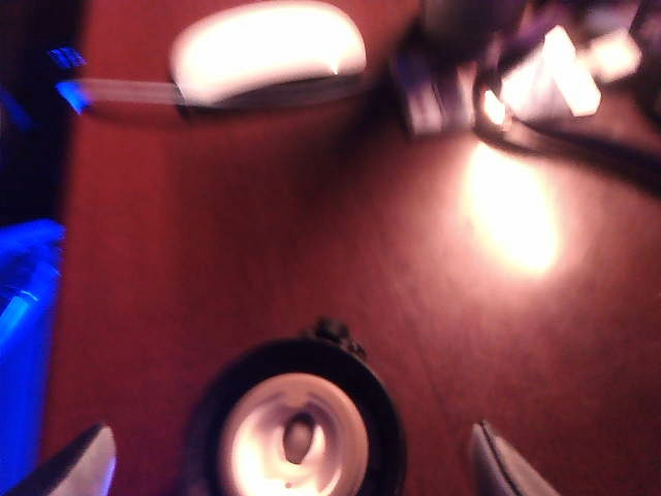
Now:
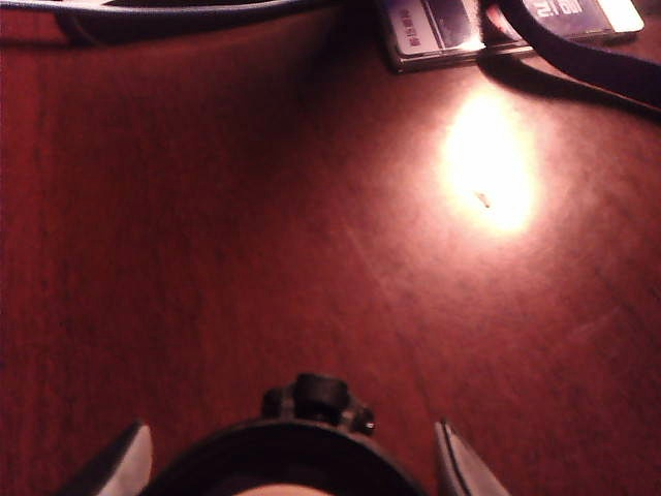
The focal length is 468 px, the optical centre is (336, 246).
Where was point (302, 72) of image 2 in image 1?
[343, 141]
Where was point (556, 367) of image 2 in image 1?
[517, 339]
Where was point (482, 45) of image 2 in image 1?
[475, 121]
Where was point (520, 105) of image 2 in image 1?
[502, 163]
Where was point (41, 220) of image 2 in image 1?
[167, 236]
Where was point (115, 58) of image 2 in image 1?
[215, 132]
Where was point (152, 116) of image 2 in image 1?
[240, 170]
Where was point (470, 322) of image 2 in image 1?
[456, 308]
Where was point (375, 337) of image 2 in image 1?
[388, 315]
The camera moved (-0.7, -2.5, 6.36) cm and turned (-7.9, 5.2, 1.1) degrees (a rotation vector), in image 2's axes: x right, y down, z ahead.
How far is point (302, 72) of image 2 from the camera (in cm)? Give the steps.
Same point in image 1: (343, 141)
Lens distortion: small
Corrected for the turn = (343, 141) rotated by (7.9, -5.2, -1.1) degrees = (297, 70)
Disparity in x = 297 − 302 = -5 px, too small to triangulate
Depth ≈ 18.4 cm
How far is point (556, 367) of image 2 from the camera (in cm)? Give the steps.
Same point in image 1: (517, 339)
Lens distortion: small
Corrected for the turn = (517, 339) rotated by (7.9, -5.2, -1.1) degrees = (468, 269)
Disparity in y = 269 − 367 = -98 px
Pixels from centre = 269 − 246 = 23 px
Depth = (focal length × move down − pixels from centre × move ahead) / disparity = (468 × (-2.5) − 23 × 6.36) / (-98) = (-1170 − 146.28) / (-98) = -1316.28 / (-98) = 13.4 cm
